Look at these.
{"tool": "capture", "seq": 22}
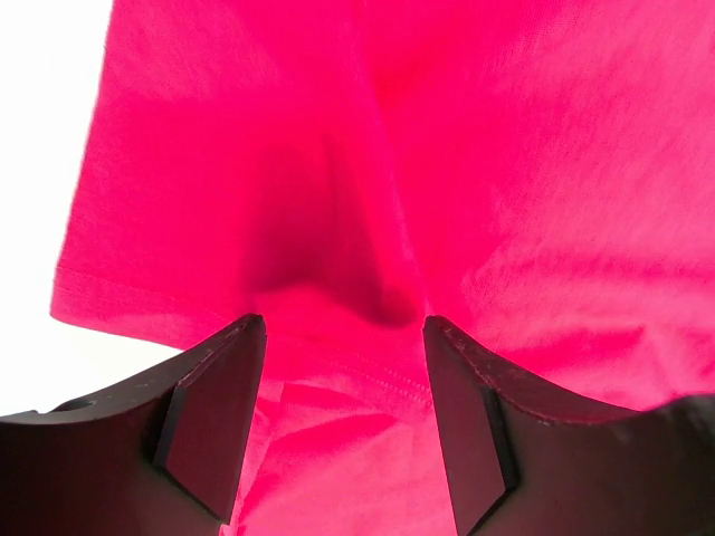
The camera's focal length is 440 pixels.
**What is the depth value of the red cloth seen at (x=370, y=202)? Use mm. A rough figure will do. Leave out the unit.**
144

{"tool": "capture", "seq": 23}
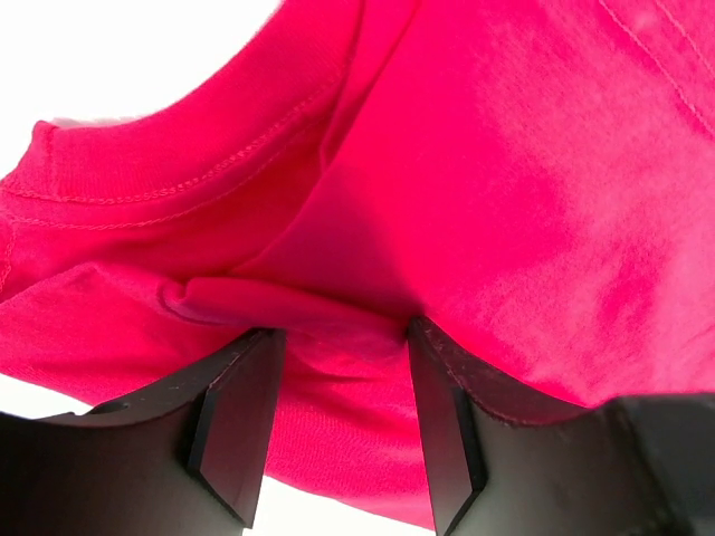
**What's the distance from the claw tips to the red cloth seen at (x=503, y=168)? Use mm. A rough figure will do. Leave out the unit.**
71

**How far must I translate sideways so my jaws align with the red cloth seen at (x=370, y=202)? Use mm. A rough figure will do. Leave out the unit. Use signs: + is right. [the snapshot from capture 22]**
+9

